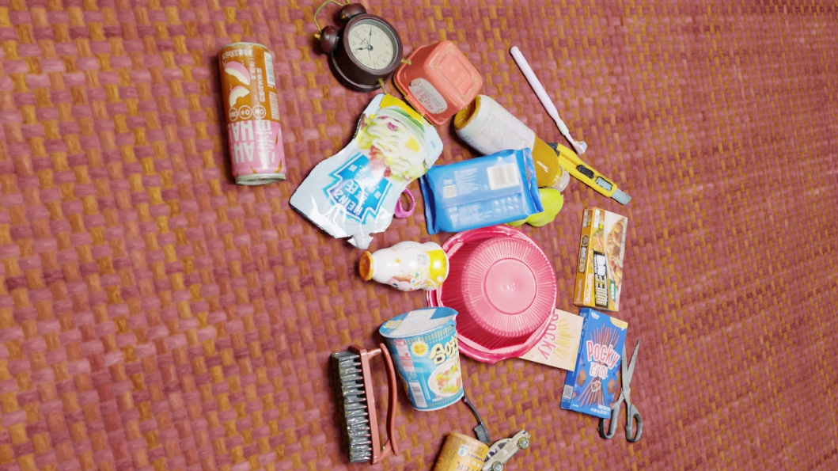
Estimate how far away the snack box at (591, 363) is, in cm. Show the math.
Edges: (605, 314), (583, 413)
True span parallel to the image plane ≈ 15.8 cm
Apparent span = √((605 − 583)² + (413 − 314)²) = 101 px
Focal length ≈ 730 px
Distance = focal length × true span / apparent span = 730 × 15.8 / 101 = 114.2 cm
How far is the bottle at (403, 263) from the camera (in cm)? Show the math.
Edges: (358, 266), (449, 266)
True span parallel to the image plane ≈ 11.4 cm
Apparent span = 449 − 358 = 91 px
Distance = focal length × true span / apparent span = 730 × 11.4 / 91 = 91.5 cm
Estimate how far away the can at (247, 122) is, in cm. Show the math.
Edges: (243, 42), (260, 185)
True span parallel to the image plane ≈ 15.9 cm
Apparent span = √((260 − 243)² + (185 − 42)²) = 144 px
Distance = focal length × true span / apparent span = 730 × 15.9 / 144 = 80.6 cm
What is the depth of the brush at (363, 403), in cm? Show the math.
Edges: (355, 345), (375, 464)
True span parallel to the image plane ≈ 14.6 cm
Apparent span = √((375 − 355)² + (464 − 345)²) = 121 px
Distance = focal length × true span / apparent span = 730 × 14.6 / 121 = 88.1 cm
